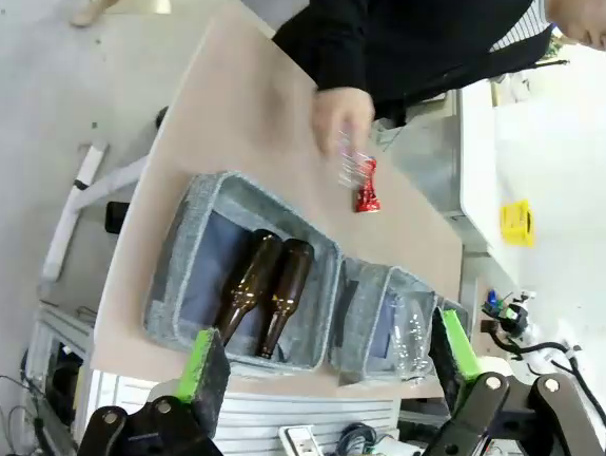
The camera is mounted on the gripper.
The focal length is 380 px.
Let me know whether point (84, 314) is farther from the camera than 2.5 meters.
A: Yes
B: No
B
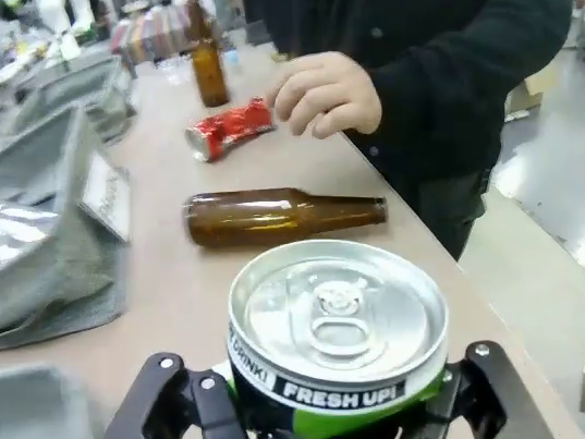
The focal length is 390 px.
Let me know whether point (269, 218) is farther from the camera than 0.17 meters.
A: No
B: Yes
B
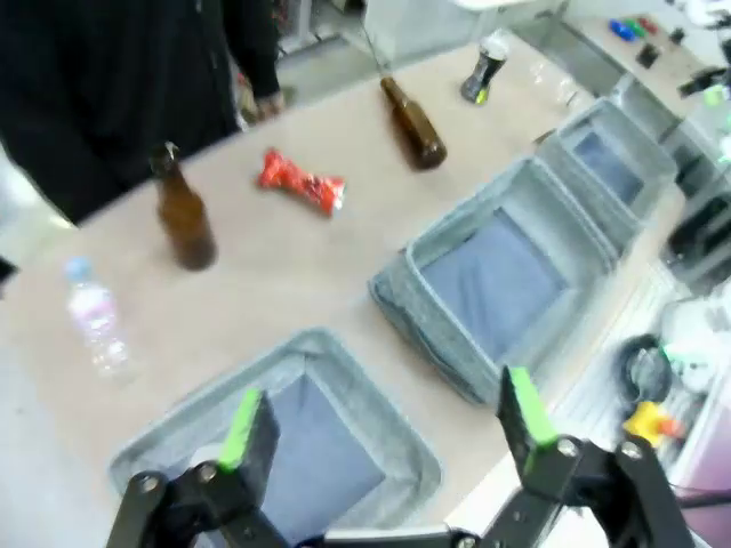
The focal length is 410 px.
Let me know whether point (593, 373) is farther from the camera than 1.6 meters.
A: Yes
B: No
B
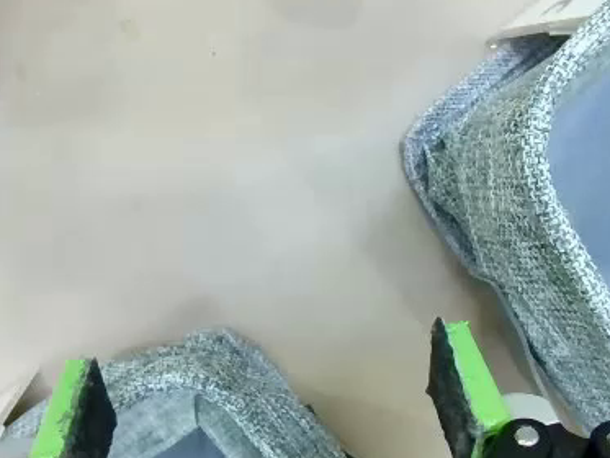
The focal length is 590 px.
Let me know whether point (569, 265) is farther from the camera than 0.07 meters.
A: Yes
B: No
A
